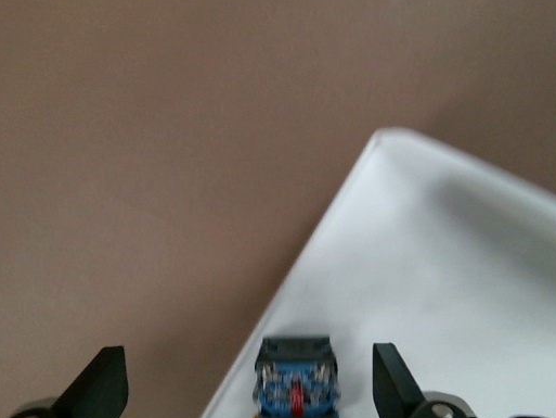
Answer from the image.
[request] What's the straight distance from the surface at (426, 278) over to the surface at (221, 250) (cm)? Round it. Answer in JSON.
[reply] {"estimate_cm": 19}
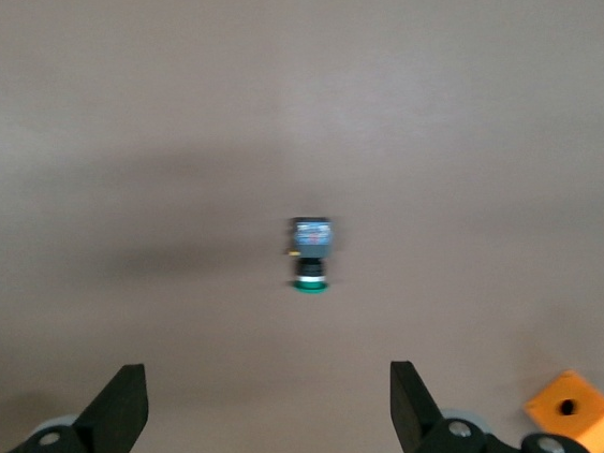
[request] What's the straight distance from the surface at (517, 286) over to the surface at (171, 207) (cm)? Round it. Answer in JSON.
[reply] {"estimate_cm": 41}
